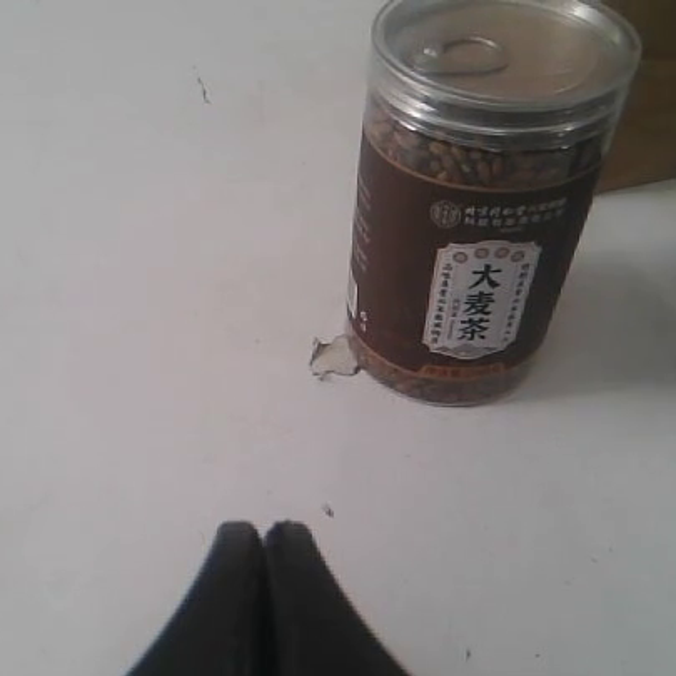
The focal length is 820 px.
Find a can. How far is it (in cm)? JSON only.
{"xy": [496, 95], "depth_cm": 21.7}
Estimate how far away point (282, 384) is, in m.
0.308
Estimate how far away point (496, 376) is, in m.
0.290
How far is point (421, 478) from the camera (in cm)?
27.7
